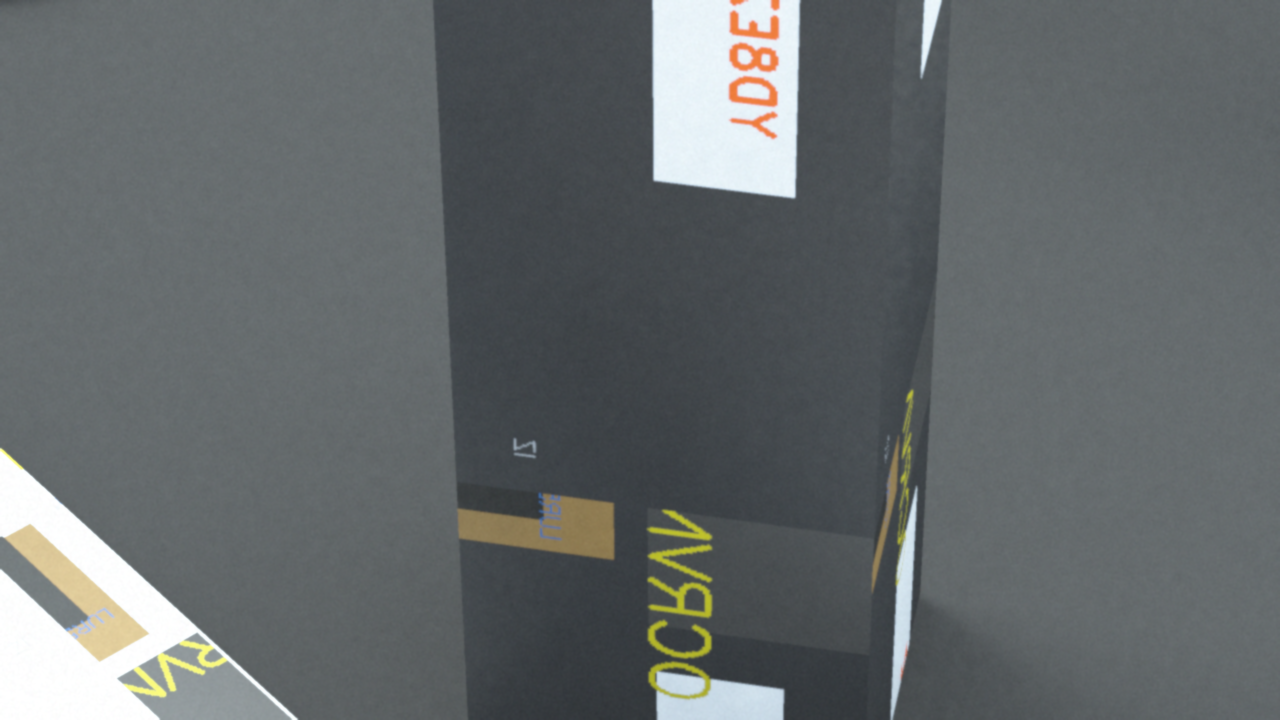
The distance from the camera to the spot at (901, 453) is 663mm.
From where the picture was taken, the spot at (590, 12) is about 582mm away.
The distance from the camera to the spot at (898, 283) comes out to 623mm.
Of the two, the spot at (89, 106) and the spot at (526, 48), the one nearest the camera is the spot at (526, 48).
